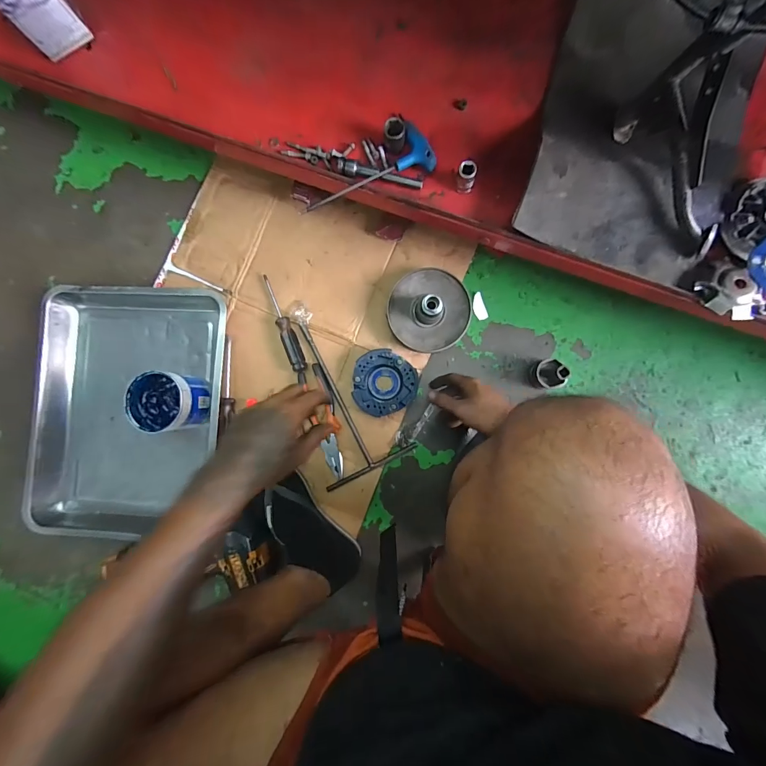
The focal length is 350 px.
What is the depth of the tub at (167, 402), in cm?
62.2
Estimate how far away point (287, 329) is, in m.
0.630
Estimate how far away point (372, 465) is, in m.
0.629
